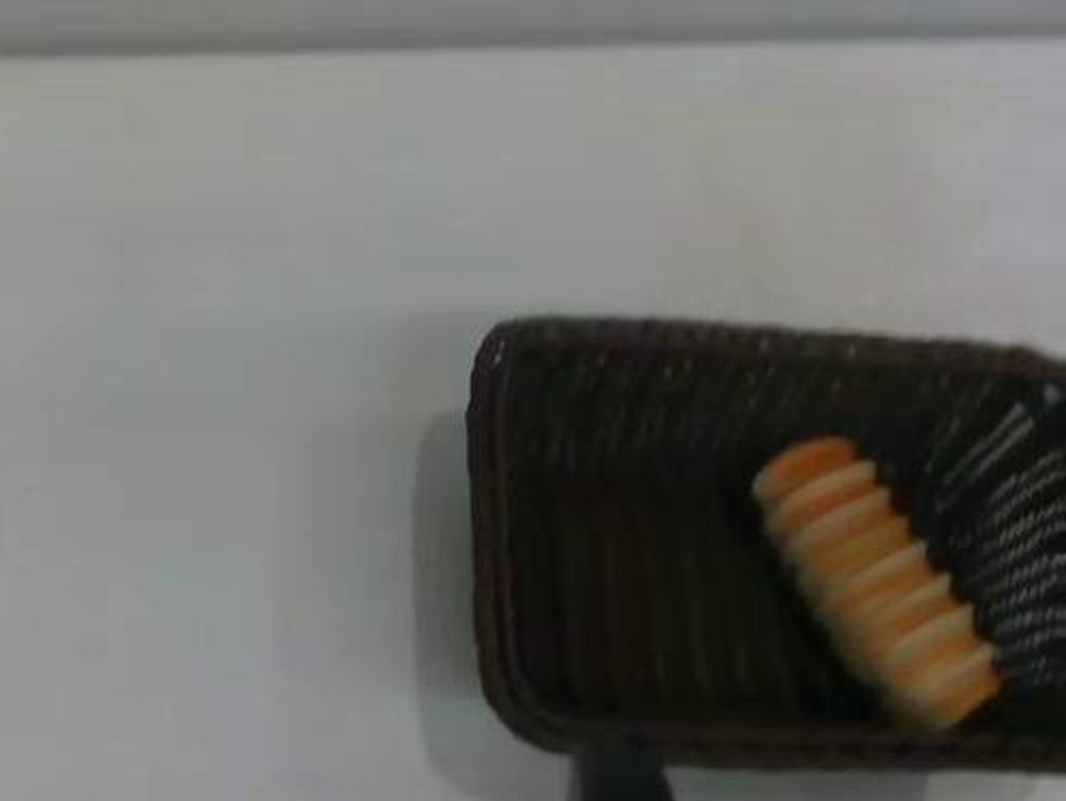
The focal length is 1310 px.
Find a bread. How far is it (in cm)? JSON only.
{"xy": [874, 581], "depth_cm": 60.1}
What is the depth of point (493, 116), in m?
0.76
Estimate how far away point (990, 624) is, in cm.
62.9
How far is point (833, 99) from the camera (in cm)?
80.1
